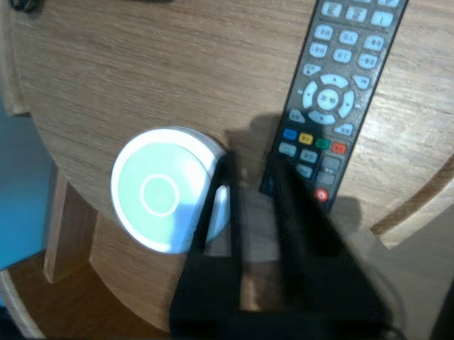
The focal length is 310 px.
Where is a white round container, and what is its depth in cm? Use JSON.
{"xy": [168, 159], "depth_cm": 18.8}
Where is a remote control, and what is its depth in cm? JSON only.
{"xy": [354, 23], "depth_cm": 18.4}
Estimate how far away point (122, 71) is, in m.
0.247
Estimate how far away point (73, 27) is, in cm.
25.6
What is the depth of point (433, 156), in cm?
19.3
